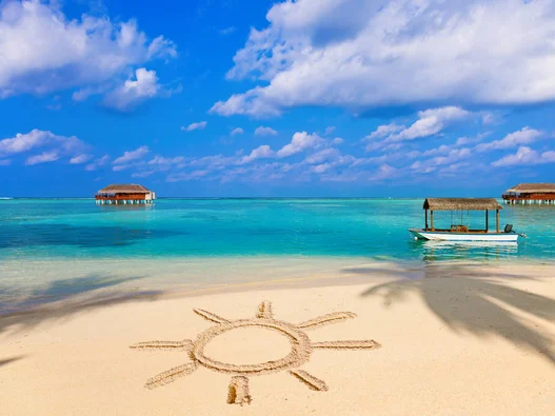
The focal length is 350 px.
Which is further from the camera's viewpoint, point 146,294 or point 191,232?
point 191,232

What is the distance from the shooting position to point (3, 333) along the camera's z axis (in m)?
6.17

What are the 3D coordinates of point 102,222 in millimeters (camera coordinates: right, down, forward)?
(-17060, 1460, 34587)

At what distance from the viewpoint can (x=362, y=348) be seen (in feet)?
17.0

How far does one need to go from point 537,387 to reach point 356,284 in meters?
5.30

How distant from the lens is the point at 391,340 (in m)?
5.50

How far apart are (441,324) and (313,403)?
3394 millimetres

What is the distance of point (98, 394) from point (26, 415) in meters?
0.68

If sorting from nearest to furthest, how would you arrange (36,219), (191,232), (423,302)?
(423,302)
(191,232)
(36,219)

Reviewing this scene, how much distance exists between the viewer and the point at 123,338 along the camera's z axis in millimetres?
5788

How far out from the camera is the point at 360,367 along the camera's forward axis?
4.67 meters

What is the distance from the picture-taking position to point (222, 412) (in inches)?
147

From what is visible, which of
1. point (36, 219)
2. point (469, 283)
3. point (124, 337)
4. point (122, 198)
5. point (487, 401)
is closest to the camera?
point (487, 401)

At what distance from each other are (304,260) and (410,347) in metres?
9.57

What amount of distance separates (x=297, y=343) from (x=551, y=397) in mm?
3077

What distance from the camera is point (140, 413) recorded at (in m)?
3.74

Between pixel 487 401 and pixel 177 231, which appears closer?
pixel 487 401

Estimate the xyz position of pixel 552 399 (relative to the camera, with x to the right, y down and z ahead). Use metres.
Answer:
(3.01, 2.10, 3.88)

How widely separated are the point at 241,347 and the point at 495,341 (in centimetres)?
387

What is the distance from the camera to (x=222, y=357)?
4902mm

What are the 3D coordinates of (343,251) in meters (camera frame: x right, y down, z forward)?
(3.25, 2.12, 17.34)

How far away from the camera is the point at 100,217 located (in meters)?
41.9

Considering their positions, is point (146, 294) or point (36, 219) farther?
point (36, 219)
